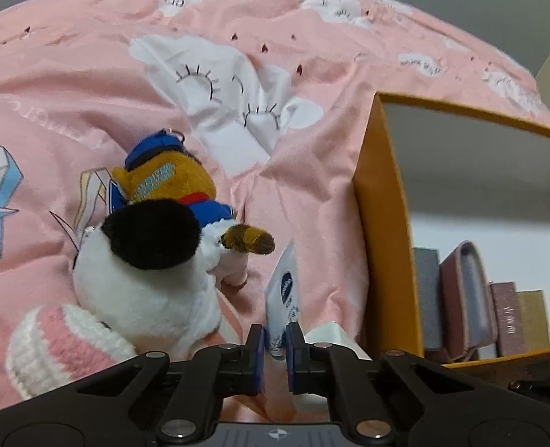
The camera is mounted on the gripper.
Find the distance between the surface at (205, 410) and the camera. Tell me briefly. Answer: 64 mm or so.
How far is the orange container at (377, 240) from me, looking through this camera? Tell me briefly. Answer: 255 mm, roughly.
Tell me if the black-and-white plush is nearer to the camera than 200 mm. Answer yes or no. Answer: Yes.
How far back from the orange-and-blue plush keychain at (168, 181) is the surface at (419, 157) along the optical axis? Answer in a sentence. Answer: The surface at (419, 157) sits 89 mm further back.
